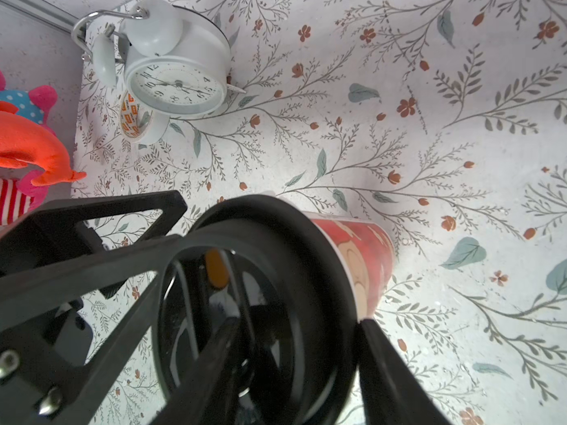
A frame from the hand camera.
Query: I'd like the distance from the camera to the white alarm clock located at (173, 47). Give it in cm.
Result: Its depth is about 25.4cm.
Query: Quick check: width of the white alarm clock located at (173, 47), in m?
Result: Close to 0.131m.
